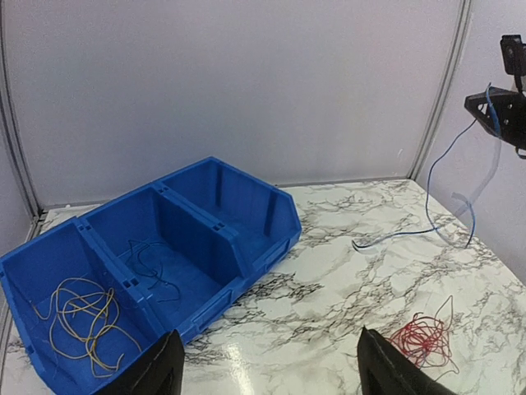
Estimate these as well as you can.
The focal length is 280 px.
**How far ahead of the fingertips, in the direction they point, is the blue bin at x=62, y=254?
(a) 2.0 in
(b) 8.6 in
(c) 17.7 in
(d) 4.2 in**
(b)

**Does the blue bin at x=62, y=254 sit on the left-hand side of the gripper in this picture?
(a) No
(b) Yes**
(b)

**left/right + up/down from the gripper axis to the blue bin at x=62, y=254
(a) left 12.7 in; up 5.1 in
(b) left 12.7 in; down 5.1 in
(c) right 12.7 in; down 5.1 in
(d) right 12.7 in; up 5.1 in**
(b)

